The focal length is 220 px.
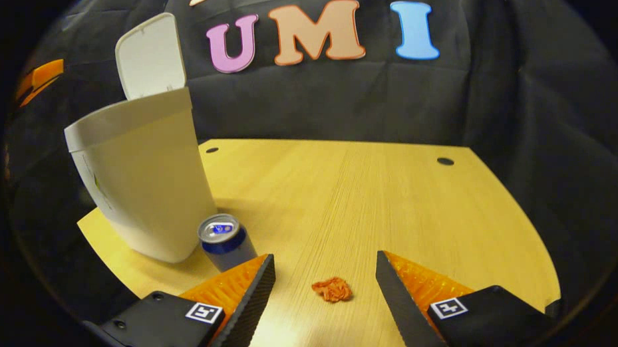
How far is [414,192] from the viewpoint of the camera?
434 mm

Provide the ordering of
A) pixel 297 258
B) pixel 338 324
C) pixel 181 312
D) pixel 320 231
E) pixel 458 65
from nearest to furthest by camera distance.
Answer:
pixel 181 312, pixel 338 324, pixel 297 258, pixel 320 231, pixel 458 65

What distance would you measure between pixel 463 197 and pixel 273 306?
17.36 inches

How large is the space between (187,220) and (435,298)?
0.350 m

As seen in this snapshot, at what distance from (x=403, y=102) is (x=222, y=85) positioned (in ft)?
2.501

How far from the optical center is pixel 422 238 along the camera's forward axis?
307 millimetres

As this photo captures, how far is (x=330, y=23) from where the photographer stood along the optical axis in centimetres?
63.3

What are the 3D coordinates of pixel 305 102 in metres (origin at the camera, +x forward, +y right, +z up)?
(0.803, -0.017, 0.310)

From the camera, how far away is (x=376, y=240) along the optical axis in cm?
31.8

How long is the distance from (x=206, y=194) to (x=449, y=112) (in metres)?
0.820

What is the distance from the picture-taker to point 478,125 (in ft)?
2.095

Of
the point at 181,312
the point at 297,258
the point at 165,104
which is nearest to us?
the point at 181,312

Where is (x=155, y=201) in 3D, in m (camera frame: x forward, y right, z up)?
(0.239, -0.208, -0.039)

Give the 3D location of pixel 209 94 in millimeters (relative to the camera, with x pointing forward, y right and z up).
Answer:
(895, -473, 429)

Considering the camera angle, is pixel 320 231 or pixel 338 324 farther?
pixel 320 231

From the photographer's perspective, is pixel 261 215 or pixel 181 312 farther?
pixel 261 215

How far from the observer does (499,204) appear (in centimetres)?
34.5

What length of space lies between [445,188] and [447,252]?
0.221m

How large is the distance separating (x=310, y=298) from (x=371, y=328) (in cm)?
8.9

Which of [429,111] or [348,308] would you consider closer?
[348,308]

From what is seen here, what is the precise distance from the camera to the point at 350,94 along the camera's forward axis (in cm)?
74.3

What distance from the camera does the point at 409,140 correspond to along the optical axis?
0.755 metres

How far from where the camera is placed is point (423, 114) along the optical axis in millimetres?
695
